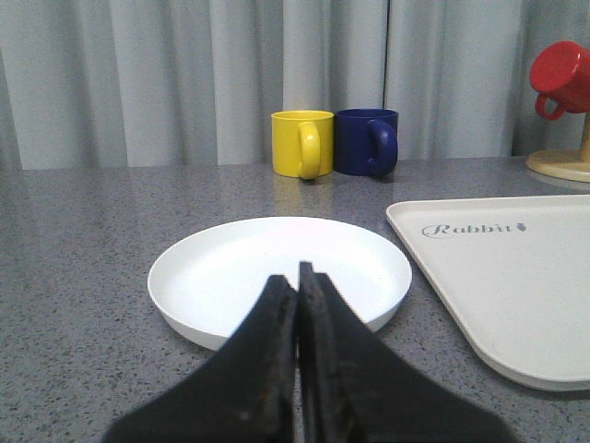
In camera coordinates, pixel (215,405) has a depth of 6.2 cm.
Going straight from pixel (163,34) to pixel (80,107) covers 17.4 cm.
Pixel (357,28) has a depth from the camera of 64.6 cm.
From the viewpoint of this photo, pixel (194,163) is 72.5 cm away.
